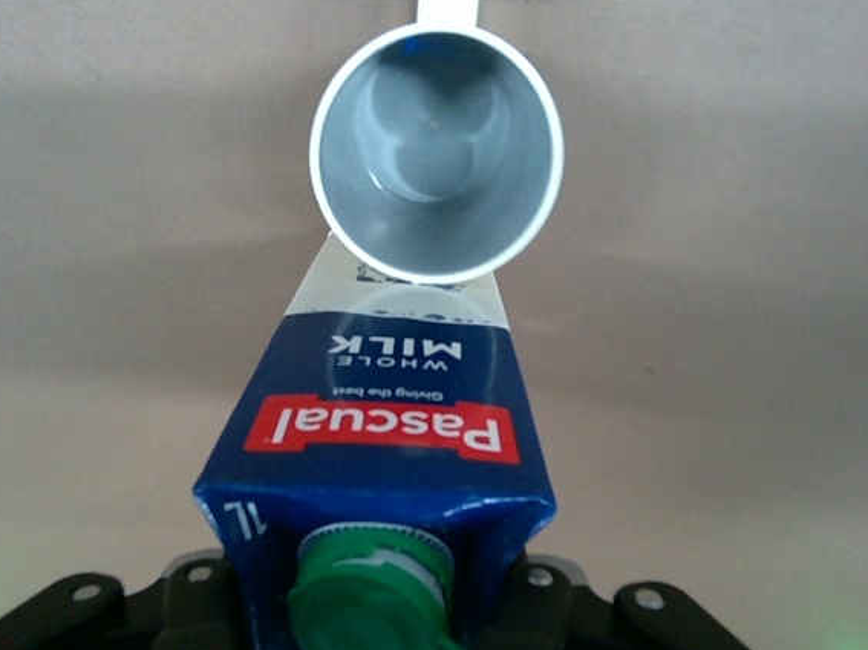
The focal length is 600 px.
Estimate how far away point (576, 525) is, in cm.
38.2
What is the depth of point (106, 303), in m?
0.318
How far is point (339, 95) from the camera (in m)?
0.198
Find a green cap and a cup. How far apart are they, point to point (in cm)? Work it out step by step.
Green cap: at (372, 595), depth ≈ 10.1 cm
Cup: at (437, 141), depth ≈ 28.0 cm
Difference in the image plane ≈ 13.3 cm
Depth difference = 28.0 − 10.1 = 17.9 cm
Straight-line distance = √(difference in the image plane² + depth difference²) = √(13.3² + 17.9²) = 22.3 cm
